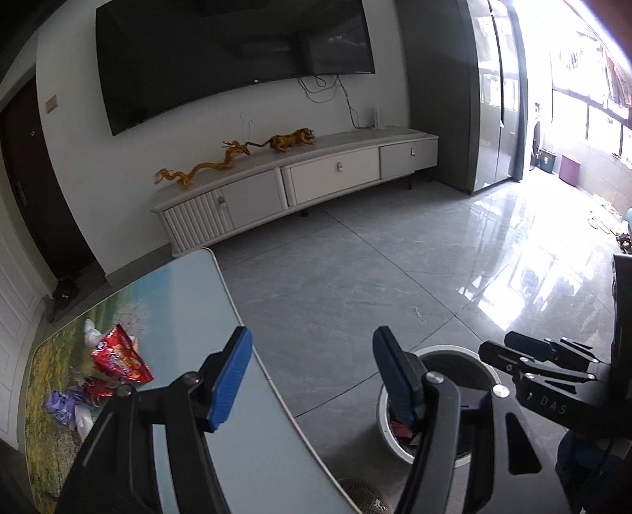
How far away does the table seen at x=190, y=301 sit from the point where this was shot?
Around 32.3 cm
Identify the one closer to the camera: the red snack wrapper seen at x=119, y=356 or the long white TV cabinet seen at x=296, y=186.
The red snack wrapper
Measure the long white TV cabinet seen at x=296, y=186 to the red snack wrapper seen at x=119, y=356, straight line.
Around 110.8 cm
